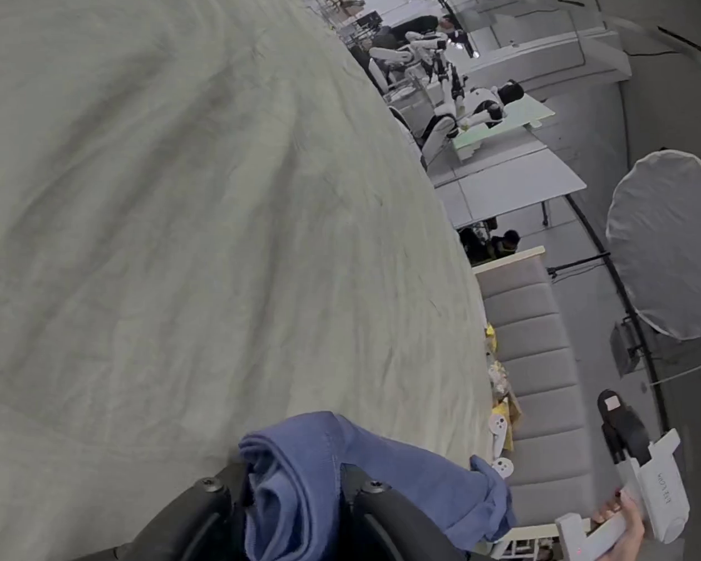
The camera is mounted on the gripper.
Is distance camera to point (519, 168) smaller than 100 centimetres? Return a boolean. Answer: false
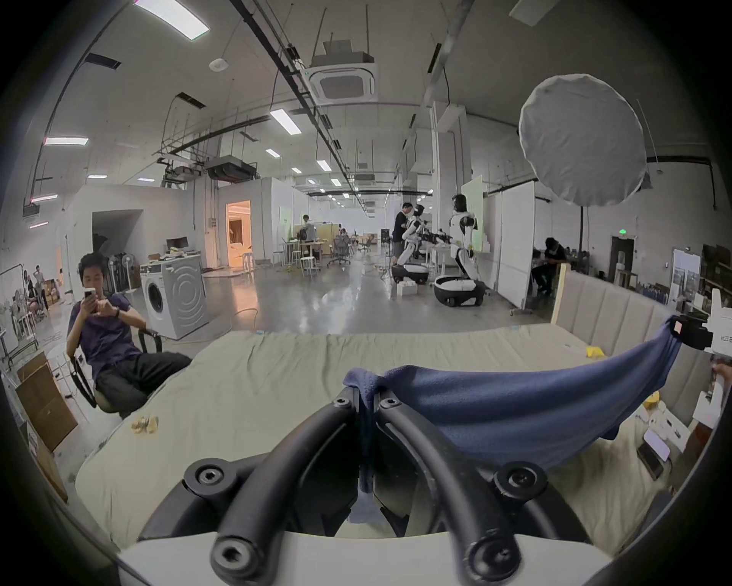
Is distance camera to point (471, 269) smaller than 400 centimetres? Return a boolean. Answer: true
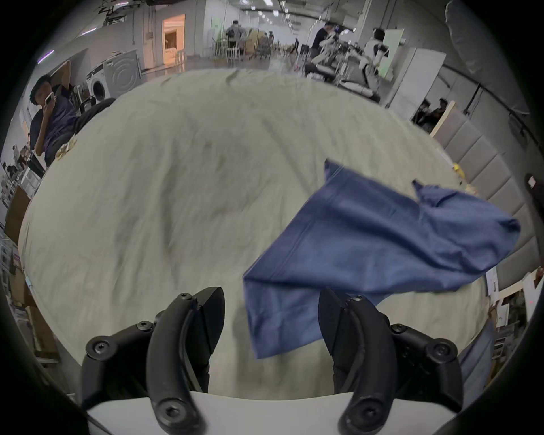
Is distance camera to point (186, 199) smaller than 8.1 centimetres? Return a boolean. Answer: false
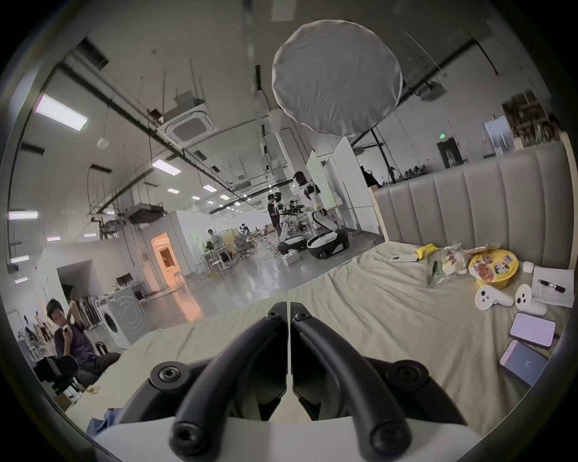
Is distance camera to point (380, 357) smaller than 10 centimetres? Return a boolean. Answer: false
